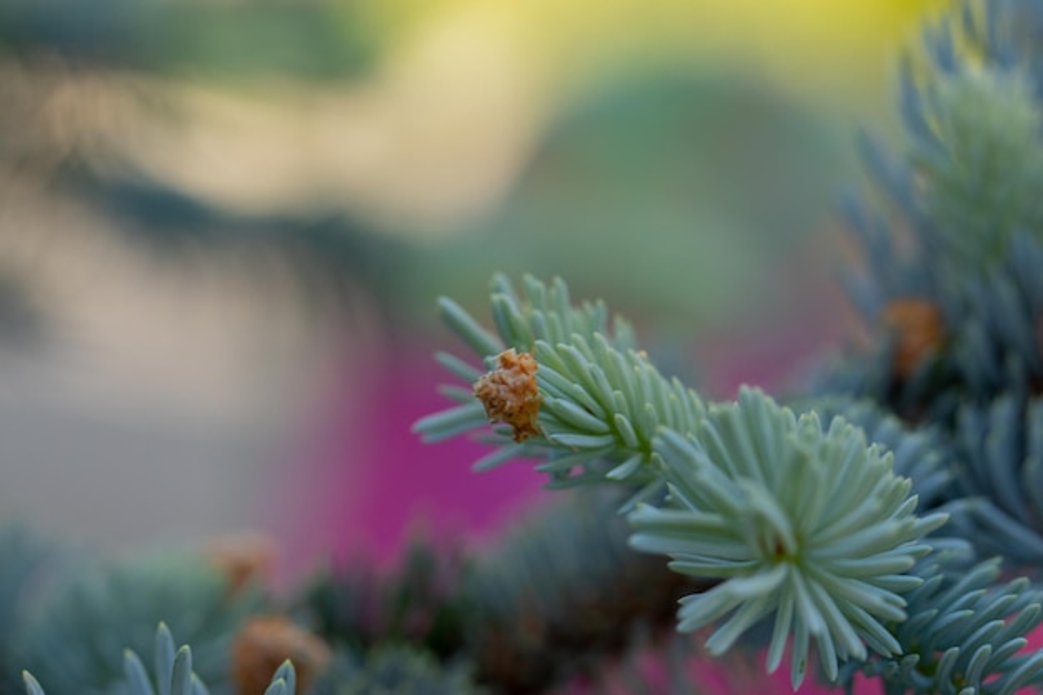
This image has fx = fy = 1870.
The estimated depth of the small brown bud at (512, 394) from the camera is 0.234 m.
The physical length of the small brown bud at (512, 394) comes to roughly 0.011 m.
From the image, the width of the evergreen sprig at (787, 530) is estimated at 0.036 m.
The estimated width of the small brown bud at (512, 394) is 0.008 m.
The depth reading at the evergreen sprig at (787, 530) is 0.214 m.
